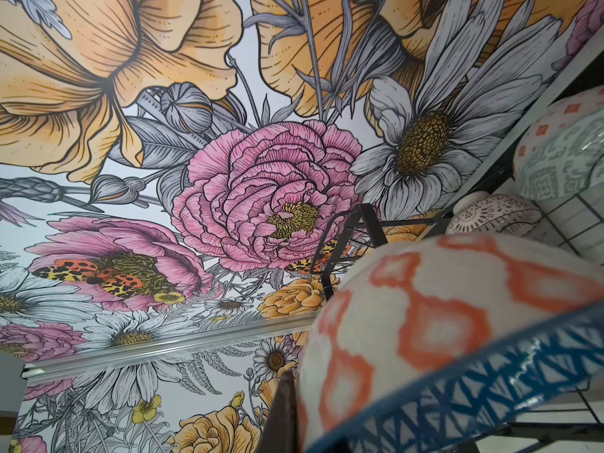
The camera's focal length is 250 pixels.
how far is the surface at column 101, row 115 from the held bowl @ column 437, row 333 in real life
1: 12.9 in
2: 6.5 in
=> 1
Verify: the surface at column 536, row 33 has smaller depth from the camera than the surface at column 127, row 387.
1: No
2: Yes
=> 2
How far does the held bowl @ column 437, row 333 lie from the point of view of this shot?
1: 2.0 in
2: 1.1 in
=> 1
How far is the surface at column 316, row 209 from where the picture was taken?
1: 9.7 in
2: 5.5 in
3: 17.1 in
=> 3
Give me the depth of the surface at column 73, row 50.
1: 3.9 in
2: 18.6 in
3: 8.5 in
=> 3
Which one is deeper in the image, the surface at column 101, row 115 or the surface at column 188, row 250?
1: the surface at column 101, row 115
2: the surface at column 188, row 250
=> 2
How far is the surface at column 169, row 191 from me, looking through this camera?
1: 27.2 in
2: 55.0 in
3: 13.5 in
4: 111.2 in
=> 3
The surface at column 316, row 209 to the surface at column 73, row 50, how far?
1: 12.7 in
2: 27.8 in
=> 1
